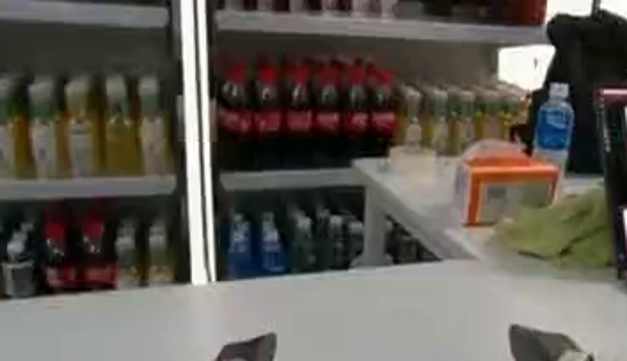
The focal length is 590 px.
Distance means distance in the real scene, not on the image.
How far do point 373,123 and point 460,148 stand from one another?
0.823 feet

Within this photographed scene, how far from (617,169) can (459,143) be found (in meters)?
0.828

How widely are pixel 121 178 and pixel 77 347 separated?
2.763 feet

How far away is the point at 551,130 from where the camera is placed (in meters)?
0.993

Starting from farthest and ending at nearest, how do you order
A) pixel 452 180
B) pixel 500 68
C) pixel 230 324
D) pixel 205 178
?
pixel 500 68 → pixel 205 178 → pixel 452 180 → pixel 230 324

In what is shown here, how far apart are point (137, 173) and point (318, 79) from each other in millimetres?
471

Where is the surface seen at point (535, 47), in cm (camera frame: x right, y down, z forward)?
(63.3, -37.9, 163.4)

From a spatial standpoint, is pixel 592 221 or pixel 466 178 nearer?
pixel 592 221

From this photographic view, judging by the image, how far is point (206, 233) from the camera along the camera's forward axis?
129.7cm

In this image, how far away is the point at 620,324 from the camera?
1.865 ft

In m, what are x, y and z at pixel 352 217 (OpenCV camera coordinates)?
(0.107, 0.099, 1.552)

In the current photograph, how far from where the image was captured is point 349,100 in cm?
143.8

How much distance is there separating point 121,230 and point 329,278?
0.894 m

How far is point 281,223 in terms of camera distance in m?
1.551

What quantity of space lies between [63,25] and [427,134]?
3.147ft

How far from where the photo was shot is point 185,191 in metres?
1.272

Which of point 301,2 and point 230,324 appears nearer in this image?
point 230,324

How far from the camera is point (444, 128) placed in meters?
1.496

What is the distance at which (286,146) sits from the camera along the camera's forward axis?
1.441 m

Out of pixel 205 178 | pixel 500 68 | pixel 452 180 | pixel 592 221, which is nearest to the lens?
pixel 592 221

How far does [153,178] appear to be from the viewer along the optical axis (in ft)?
4.417

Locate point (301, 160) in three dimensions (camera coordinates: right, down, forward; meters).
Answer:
(-0.026, -0.046, 1.449)

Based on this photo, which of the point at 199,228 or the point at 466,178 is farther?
the point at 199,228
